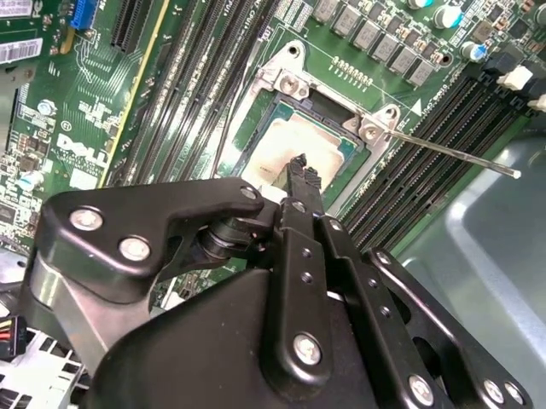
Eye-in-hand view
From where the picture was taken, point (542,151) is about 6.2 in away.
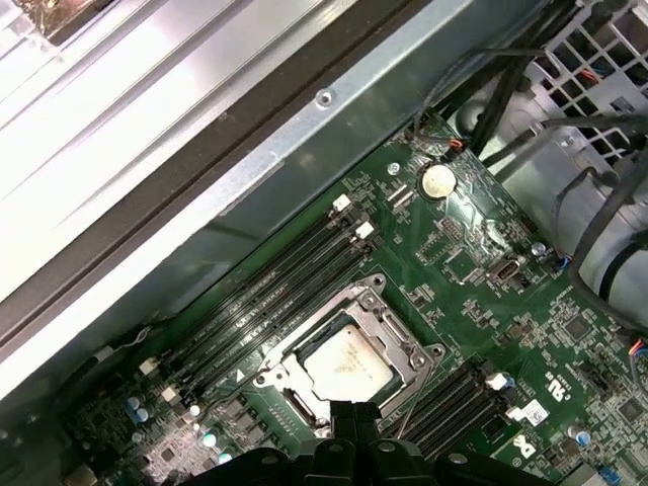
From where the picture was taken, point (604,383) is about 9.1 in away.
